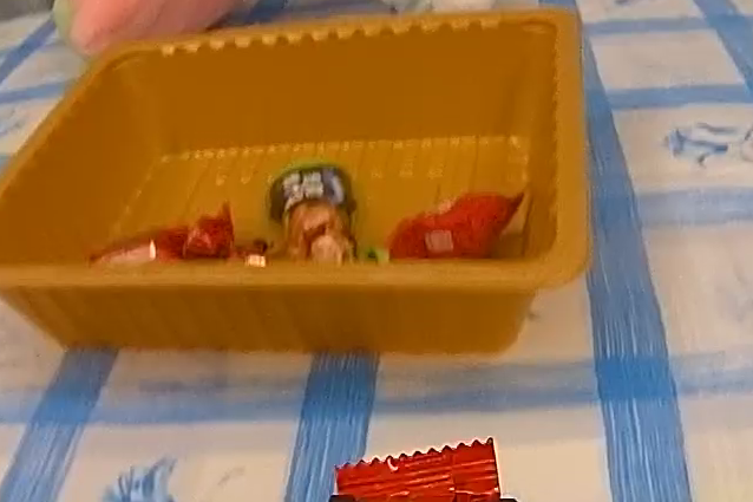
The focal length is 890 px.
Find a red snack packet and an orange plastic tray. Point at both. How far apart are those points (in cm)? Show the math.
Red snack packet: pixel (466, 223), depth ≈ 36.8 cm
Orange plastic tray: pixel (426, 106), depth ≈ 45.9 cm
Gap across the image ≈ 7.3 cm
Depth gap = 45.9 − 36.8 = 9.1 cm
Straight-line distance = √(gap across the image² + depth gap²) = √(7.3² + 9.1²) = 11.7 cm
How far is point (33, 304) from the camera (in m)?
0.352
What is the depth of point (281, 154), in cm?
48.1
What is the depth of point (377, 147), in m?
0.472
